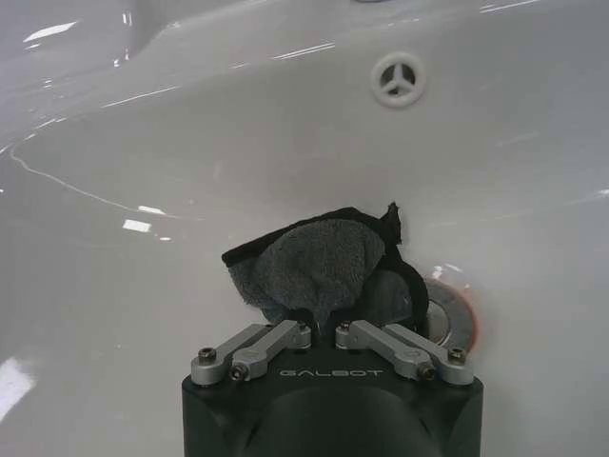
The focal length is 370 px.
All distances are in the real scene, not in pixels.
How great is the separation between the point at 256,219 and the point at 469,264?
13.4 cm

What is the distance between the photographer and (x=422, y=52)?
18.2cm

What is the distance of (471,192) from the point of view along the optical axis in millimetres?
211

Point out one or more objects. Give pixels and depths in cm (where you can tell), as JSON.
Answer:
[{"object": "dark towel", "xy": [314, 268]}, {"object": "white washbasin", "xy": [144, 190], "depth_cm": 25.6}, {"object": "drain", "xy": [447, 319], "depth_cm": 20.5}]

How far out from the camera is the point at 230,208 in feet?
0.83

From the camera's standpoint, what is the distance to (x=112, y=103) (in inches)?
9.06

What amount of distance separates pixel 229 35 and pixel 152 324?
0.20m

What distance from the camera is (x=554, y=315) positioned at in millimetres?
195

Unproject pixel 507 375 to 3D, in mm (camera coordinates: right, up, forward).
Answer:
(115, -79, 205)

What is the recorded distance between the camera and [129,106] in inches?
9.02

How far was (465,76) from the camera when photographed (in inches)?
7.27

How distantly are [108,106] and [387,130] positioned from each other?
0.565 ft

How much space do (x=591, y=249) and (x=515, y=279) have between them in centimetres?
3.8

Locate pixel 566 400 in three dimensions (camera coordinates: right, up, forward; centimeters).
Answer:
(14.1, -8.8, 19.4)

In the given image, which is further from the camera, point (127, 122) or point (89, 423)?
point (89, 423)

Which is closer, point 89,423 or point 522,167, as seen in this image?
point 522,167

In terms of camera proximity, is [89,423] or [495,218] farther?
[89,423]

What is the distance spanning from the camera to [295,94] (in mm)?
209
